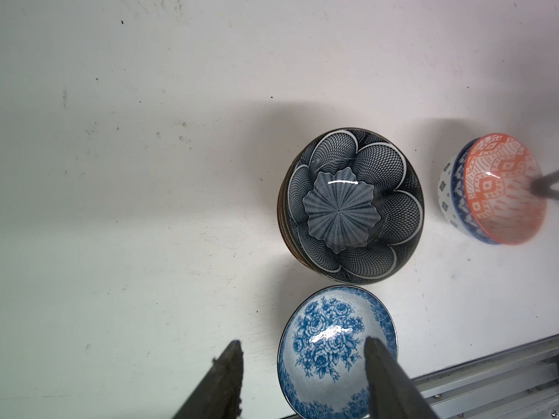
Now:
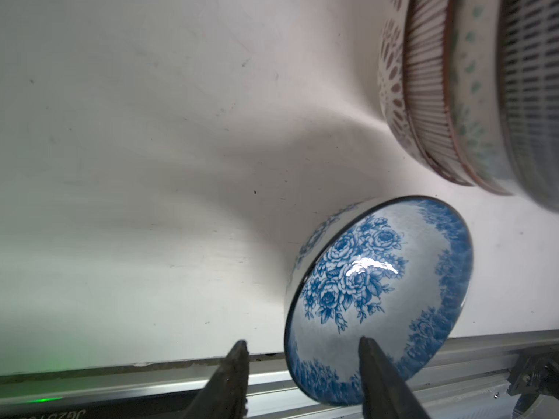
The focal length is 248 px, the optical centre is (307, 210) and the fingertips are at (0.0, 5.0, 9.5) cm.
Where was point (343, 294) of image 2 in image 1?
[331, 354]
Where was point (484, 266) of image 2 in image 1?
[449, 296]
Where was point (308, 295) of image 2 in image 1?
[305, 362]
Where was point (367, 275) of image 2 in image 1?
[343, 336]
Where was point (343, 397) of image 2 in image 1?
out of view
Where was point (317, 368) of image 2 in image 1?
[316, 406]
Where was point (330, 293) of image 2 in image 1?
[321, 356]
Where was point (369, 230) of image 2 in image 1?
[329, 307]
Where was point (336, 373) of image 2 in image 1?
[331, 407]
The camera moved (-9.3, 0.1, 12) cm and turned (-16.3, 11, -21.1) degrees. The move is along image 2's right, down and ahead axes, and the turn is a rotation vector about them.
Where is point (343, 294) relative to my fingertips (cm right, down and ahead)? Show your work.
In image 1: (331, 354)
Lens distortion: small
Without the rotation = (331, 354) rotated by (16.3, -11, 21.1) degrees = (248, 265)
Shift in x = 248 - 343 = -95 px
Pixels from centre = 248 - 307 = -59 px
Depth = (focal length · move right - pixels from centre · move ahead) / shift = (248 · (-9.3) - (-59) · 12) / (-95) = (-2306.4 - (-708)) / (-95) = -1598.4 / (-95) = 16.8 cm
Right of the camera ≈ 2.5 cm
Down from the camera ≈ 5.3 cm
From the fingertips = (right, down, depth) - fingertips = (2.5, 5.3, 16.8) - (0.0, 5.0, 9.5) = (2.5, 0.3, 7.3) cm
If I closed now, would that point be between the fingertips? no
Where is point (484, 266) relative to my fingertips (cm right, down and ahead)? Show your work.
In image 1: (449, 296)
Lens distortion: small
Without the rotation = (449, 296) rotated by (16.3, -11, 21.1) degrees = (363, 251)
Shift in x = 363 - 484 = -121 px
Pixels from centre = 363 - 307 = 56 px
Depth = (focal length · move right - pixels from centre · move ahead) / shift = (248 · (-9.3) - 56 · 12) / (-121) = (-2306.4 - 672) / (-121) = -2978.4 / (-121) = 24.6 cm
Right of the camera ≈ 17.6 cm
Down from the camera ≈ 5.2 cm
From the fingertips = (right, down, depth) - fingertips = (17.6, 5.2, 24.6) - (0.0, 5.0, 9.5) = (17.6, 0.2, 15.1) cm
If I closed now, would that point be between the fingertips? no
